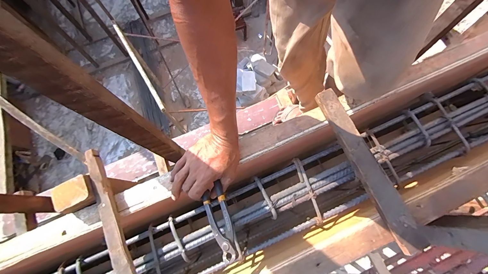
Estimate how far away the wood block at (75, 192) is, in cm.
43.9
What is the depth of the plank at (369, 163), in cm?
45.4
